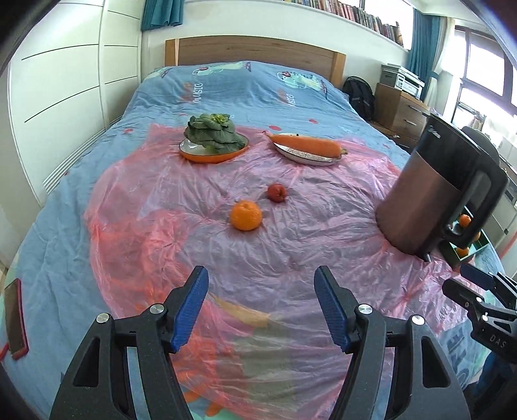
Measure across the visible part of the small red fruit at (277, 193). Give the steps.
Physical size ≈ 3.5 cm
Opposite edges: (267, 189), (286, 196)
Size in pixels = √((286 - 267)² + (196 - 189)²) = 20 px
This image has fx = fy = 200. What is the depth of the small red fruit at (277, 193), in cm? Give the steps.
Depth = focal length × physical size / size in pixels = 200 × 3.5 / 20 = 35.0 cm
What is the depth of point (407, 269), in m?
0.24
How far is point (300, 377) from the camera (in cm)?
14.8
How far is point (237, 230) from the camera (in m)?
0.28
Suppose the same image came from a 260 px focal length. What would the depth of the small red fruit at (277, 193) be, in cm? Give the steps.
Depth = focal length × physical size / size in pixels = 260 × 3.5 / 20 = 45.5 cm
